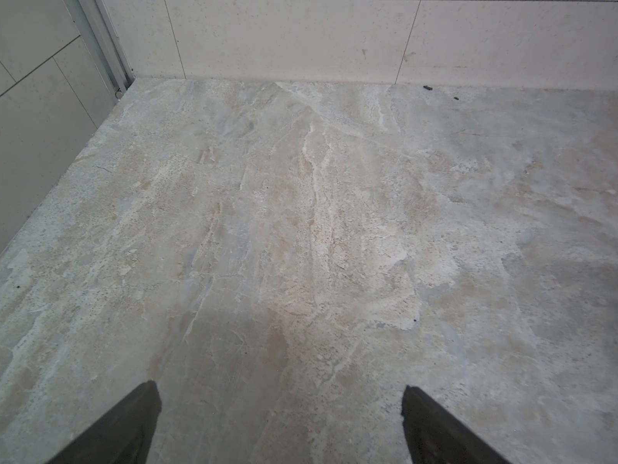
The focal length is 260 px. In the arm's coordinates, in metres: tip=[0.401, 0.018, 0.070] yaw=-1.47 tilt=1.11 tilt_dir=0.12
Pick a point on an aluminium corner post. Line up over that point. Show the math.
Aluminium corner post: pixel (102, 45)
Going straight down, the gripper lands at: (284, 410)
Offset right in the picture ≈ -0.231 m
Offset up in the picture ≈ 0.374 m
Picture right, in the arm's axes = (cos(yaw), sin(yaw)) = (cos(-1.47), sin(-1.47)) = (0.101, -0.995)
Picture up, in the arm's axes = (-sin(yaw), cos(yaw)) = (0.995, 0.101)
Move = offset right · picture right + offset up · picture up = -0.231 · (0.101, -0.995) + 0.374 · (0.995, 0.101) = (0.349, 0.268) m
Target = tip + move = (0.401, 0.018) + (0.349, 0.268) = (0.750, 0.286) m
Distance to move = √(0.349² + 0.268²) = 0.440 m
Lined up before the move (within 0.02 m)? 0.440 ≥ 0.02, so no
